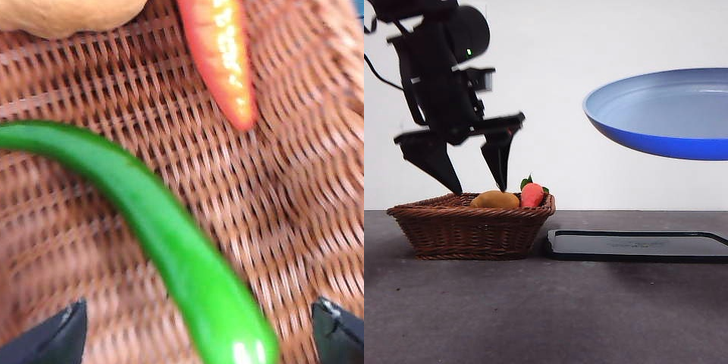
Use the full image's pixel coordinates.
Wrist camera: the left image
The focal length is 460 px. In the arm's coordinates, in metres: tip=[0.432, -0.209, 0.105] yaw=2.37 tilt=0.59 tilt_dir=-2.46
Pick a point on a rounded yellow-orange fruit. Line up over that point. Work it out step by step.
Rounded yellow-orange fruit: at (49, 2)
Going straight down, the gripper lands at: (193, 317)
Gap right in the picture: about -0.058 m
Gap up in the picture: about 0.123 m
Picture right, in the arm's axes = (cos(yaw), sin(yaw)) = (cos(2.37), sin(2.37)) = (-0.717, 0.697)
Picture up, in the arm's axes = (-sin(yaw), cos(yaw)) = (-0.697, -0.717)
Move = gap right * picture right + gap up * picture up = -0.058 * (-0.717, 0.697) + 0.123 * (-0.697, -0.717) = (-0.044, -0.129) m
Goal = tip + move = (0.432, -0.209) + (-0.044, -0.129) = (0.388, -0.338) m
Length of the move = sqrt((-0.044)^2 + (-0.129)^2) = 0.136 m
Lined up already (within 0.02 m)? 0.136 >= 0.02, so no
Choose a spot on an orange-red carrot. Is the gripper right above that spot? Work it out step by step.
Orange-red carrot: at (219, 42)
Going straight down, the gripper lands at: (193, 317)
Gap right in the picture: about 0.011 m
Gap up in the picture: about 0.116 m
Picture right, in the arm's axes = (cos(yaw), sin(yaw)) = (cos(2.37), sin(2.37)) = (-0.717, 0.697)
Picture up, in the arm's axes = (-sin(yaw), cos(yaw)) = (-0.697, -0.717)
Move = gap right * picture right + gap up * picture up = 0.011 * (-0.717, 0.697) + 0.116 * (-0.697, -0.717) = (-0.089, -0.076) m
Goal = tip + move = (0.432, -0.209) + (-0.089, -0.076) = (0.343, -0.285) m
Length of the move = sqrt((-0.089)^2 + (-0.076)^2) = 0.117 m
Lined up (within 0.02 m)? 0.117 >= 0.02, so no
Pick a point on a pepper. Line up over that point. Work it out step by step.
Pepper: at (140, 210)
Going straight down, the gripper lands at: (193, 317)
Gap right in the picture: about -0.022 m
Gap up in the picture: about 0.043 m
Picture right, in the arm's axes = (cos(yaw), sin(yaw)) = (cos(2.37), sin(2.37)) = (-0.717, 0.697)
Picture up, in the arm's axes = (-sin(yaw), cos(yaw)) = (-0.697, -0.717)
Move = gap right * picture right + gap up * picture up = -0.022 * (-0.717, 0.697) + 0.043 * (-0.697, -0.717) = (-0.014, -0.046) m
Goal = tip + move = (0.432, -0.209) + (-0.014, -0.046) = (0.418, -0.255) m
Length of the move = sqrt((-0.014)^2 + (-0.046)^2) = 0.048 m
Lined up already (within 0.02 m)? 0.048 >= 0.02, so no
